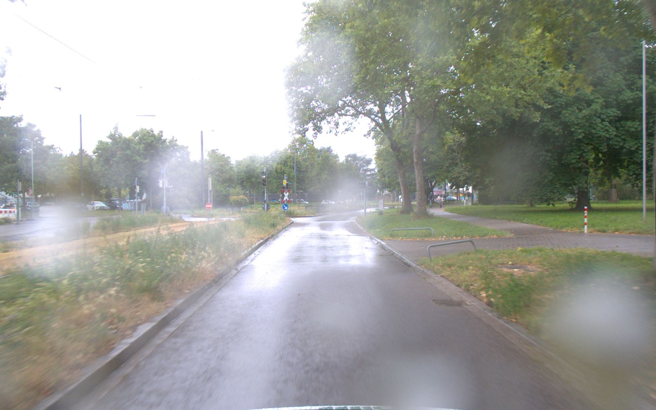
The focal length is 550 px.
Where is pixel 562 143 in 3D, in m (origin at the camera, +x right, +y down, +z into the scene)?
(15.09, -3.63, 36.27)

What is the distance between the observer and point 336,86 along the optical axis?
30621 millimetres

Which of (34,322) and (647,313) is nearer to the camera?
(34,322)

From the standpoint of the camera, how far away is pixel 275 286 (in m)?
10.1

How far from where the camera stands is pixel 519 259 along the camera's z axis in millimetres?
12545

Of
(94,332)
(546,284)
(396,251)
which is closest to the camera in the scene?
(94,332)

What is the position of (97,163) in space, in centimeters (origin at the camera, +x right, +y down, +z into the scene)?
(-2715, -417, 6340)

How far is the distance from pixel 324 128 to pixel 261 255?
25849 mm

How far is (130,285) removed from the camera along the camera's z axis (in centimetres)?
738

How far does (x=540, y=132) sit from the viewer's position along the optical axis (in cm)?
3277

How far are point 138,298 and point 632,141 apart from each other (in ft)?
109

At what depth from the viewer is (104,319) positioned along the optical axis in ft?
20.9

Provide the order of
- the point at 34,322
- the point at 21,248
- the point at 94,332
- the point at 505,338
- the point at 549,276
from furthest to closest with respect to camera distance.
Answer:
1. the point at 21,248
2. the point at 549,276
3. the point at 505,338
4. the point at 94,332
5. the point at 34,322

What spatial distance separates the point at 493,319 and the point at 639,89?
112 feet

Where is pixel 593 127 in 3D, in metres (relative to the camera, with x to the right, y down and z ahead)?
(15.05, -4.06, 31.89)

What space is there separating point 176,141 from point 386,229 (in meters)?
57.4

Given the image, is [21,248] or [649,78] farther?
[649,78]

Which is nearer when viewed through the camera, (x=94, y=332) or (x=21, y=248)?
(x=94, y=332)

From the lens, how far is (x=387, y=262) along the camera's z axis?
1387 cm

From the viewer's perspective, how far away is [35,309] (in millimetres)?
5686

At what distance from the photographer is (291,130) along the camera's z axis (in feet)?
124

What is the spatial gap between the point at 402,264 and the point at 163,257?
6479mm

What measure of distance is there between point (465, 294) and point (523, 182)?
90.2 ft
